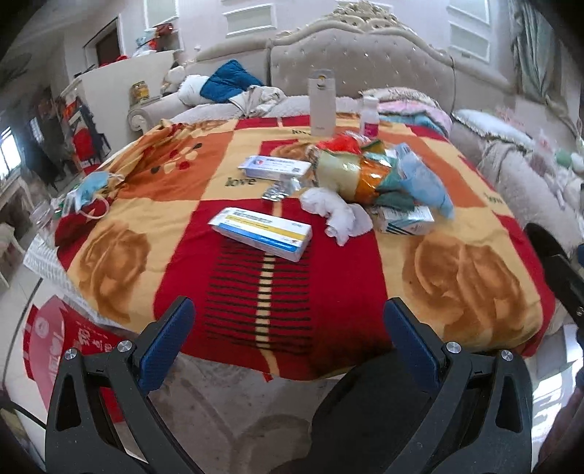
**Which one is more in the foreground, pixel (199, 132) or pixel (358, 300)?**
pixel (358, 300)

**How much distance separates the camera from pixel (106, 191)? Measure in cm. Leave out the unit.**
37.4

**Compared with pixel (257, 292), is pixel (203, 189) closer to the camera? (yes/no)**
No

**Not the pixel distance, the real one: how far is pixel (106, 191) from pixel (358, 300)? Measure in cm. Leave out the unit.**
53.3

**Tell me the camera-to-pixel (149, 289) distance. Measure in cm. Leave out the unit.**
23.5

